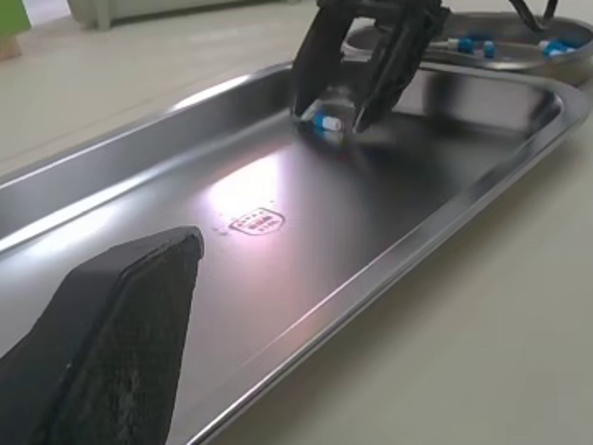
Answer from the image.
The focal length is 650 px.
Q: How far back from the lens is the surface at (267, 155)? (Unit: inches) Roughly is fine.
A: Estimated at 14 inches.
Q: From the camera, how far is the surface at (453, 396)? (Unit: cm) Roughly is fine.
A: The camera is 18 centimeters from the surface at (453, 396).
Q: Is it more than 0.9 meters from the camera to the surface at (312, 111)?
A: no
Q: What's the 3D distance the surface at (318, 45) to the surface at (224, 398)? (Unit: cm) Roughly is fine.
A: About 25 centimeters.
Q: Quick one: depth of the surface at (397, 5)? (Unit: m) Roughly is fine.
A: About 0.33 meters from the camera.
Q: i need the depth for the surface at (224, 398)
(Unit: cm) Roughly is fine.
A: Estimated at 18 centimeters.
